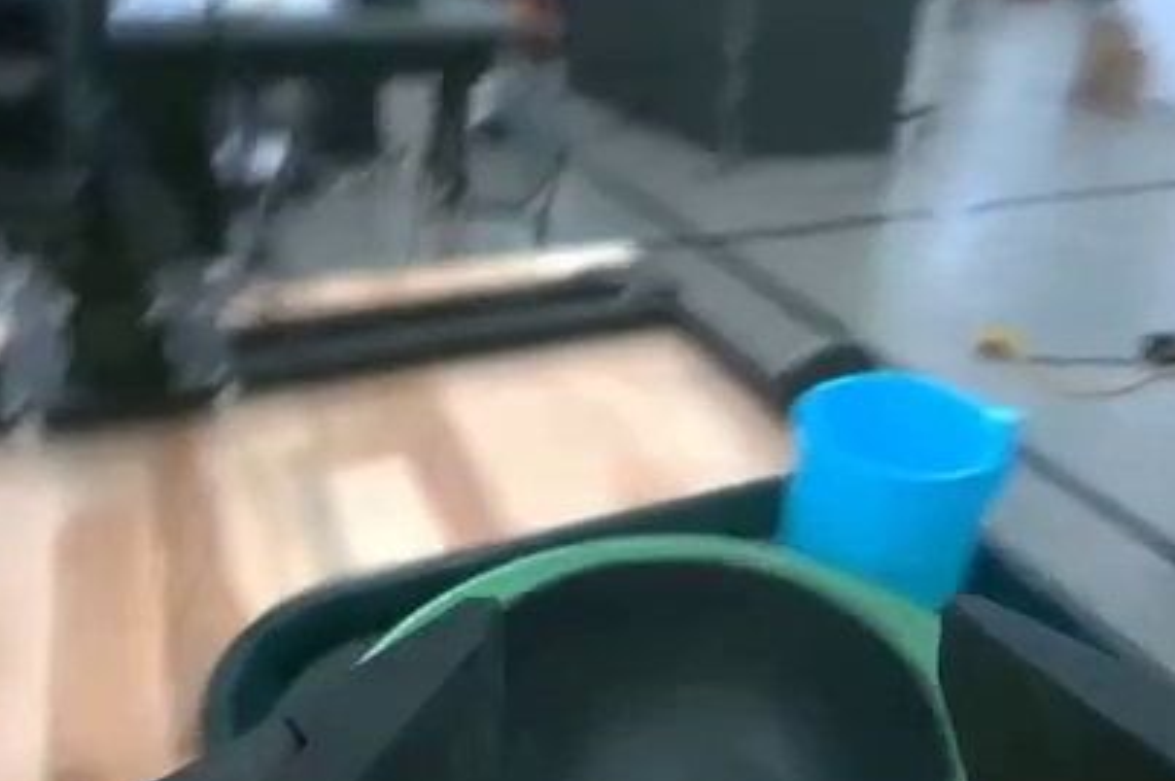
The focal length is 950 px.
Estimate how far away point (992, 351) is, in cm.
276.9
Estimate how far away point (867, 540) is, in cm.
39.3
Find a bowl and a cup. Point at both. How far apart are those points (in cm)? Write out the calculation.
Bowl: pixel (704, 727), depth: about 31.7 cm
Cup: pixel (899, 479), depth: about 37.2 cm
Offset in the image plane: about 11.5 cm
Depth offset = 37.2 - 31.7 = 5.5 cm
Straight-line distance = sqrt(offset in the image plane^2 + depth offset^2) = sqrt(11.5^2 + 5.5^2) = 12.7 cm
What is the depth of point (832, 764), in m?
0.294
